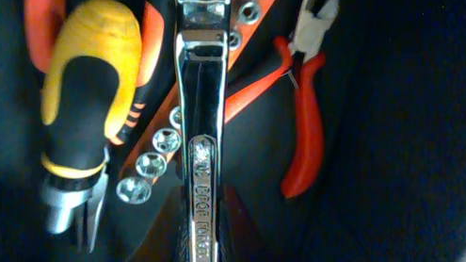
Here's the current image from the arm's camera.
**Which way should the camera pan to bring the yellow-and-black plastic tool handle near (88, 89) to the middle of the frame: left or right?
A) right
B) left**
B)

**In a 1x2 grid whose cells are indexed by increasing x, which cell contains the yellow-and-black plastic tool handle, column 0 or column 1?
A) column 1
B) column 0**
B)

